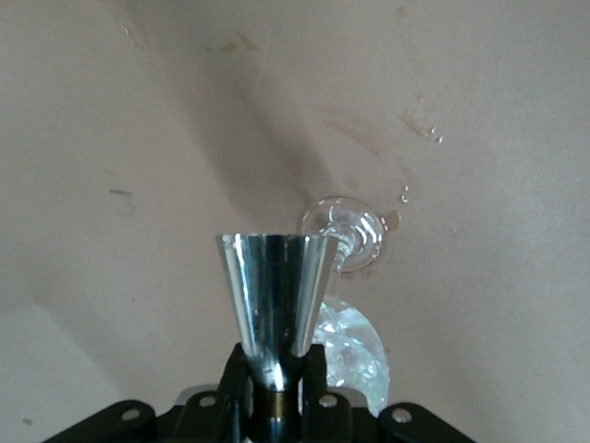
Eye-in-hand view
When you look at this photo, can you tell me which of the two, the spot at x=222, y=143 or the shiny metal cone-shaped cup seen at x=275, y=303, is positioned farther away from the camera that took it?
the spot at x=222, y=143
